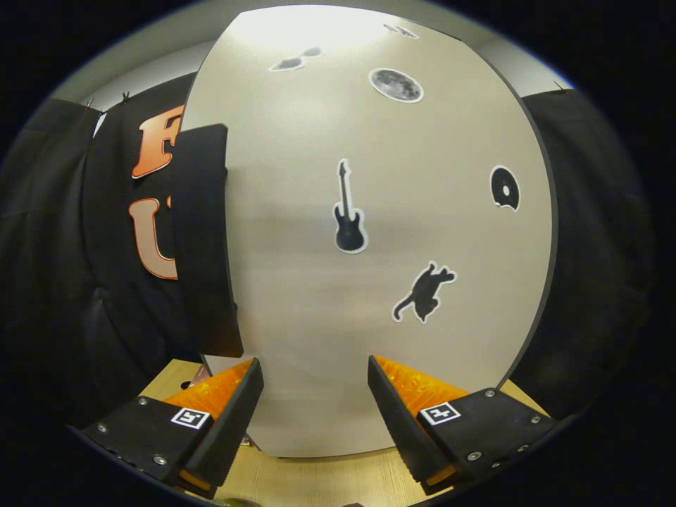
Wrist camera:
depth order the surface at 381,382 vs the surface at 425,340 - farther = The surface at 425,340
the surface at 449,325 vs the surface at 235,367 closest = The surface at 235,367
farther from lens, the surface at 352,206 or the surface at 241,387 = The surface at 352,206
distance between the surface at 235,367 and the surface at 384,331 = 4 inches
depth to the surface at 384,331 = 6 inches
